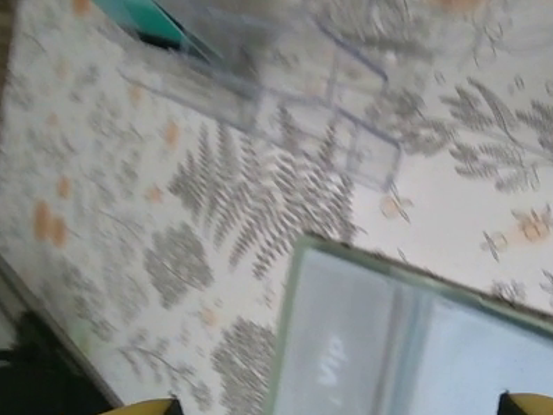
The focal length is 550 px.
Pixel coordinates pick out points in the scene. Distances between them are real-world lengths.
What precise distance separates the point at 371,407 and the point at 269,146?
0.140m

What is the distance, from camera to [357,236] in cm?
24.6

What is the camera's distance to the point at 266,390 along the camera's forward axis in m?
0.286

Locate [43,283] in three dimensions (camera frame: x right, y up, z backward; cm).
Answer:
(-20.6, -6.8, -50.6)

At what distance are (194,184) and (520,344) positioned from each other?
0.712 ft

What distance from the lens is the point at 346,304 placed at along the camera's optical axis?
23.6 centimetres

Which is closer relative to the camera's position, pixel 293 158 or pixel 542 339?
pixel 542 339

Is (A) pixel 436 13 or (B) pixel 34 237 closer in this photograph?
(A) pixel 436 13

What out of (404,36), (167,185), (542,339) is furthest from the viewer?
(167,185)

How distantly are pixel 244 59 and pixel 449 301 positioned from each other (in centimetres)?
18.0

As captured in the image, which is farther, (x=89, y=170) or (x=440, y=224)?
(x=89, y=170)

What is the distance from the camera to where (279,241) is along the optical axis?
0.929 ft

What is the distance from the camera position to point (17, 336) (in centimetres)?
52.9

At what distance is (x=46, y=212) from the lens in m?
0.509

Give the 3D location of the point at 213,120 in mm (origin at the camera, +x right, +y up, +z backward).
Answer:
(-36, 51, -329)

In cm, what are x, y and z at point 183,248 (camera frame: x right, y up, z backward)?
(-5.7, -2.6, -34.7)

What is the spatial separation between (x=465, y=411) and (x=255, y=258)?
0.138 m

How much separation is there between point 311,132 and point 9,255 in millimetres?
425

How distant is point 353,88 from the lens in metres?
0.251

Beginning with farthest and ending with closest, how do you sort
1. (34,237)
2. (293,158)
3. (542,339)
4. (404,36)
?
1. (34,237)
2. (293,158)
3. (404,36)
4. (542,339)

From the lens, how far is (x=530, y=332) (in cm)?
18.2

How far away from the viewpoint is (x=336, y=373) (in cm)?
24.1
